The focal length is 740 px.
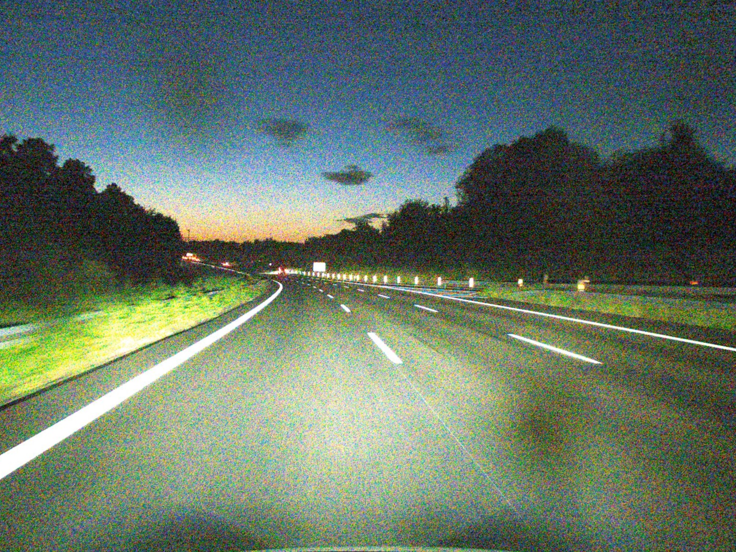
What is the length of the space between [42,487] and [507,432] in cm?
427

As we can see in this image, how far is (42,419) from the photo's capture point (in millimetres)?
7648

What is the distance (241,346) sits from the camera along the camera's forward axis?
51.0ft

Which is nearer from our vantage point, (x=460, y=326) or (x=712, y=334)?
(x=712, y=334)

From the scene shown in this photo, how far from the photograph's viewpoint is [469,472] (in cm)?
586

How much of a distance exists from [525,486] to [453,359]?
26.1 ft

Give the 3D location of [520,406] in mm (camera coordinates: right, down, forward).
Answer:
(1820, 1489, 8921)

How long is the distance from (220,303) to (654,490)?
2683cm

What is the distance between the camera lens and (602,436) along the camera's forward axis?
731 centimetres

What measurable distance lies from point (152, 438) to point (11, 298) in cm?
744

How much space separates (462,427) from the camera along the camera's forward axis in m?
7.58

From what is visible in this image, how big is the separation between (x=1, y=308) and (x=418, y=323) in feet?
46.1

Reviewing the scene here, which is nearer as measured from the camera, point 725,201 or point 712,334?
point 712,334

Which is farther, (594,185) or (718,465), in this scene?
(594,185)

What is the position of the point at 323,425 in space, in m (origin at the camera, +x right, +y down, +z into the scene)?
(-0.45, 1.45, 7.53)

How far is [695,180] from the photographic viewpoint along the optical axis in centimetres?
5043

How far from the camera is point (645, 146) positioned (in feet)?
215

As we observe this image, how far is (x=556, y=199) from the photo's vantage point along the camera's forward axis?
66.1 m

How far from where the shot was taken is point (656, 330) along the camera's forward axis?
2092 centimetres

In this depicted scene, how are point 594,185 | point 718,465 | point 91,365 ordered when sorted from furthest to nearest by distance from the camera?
point 594,185 → point 91,365 → point 718,465

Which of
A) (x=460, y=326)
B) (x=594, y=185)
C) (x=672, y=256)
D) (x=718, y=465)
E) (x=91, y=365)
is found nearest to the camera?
(x=718, y=465)

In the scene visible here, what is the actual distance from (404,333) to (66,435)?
42.6 ft

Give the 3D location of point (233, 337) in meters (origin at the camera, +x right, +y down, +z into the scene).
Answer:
(-3.23, 1.42, 17.79)
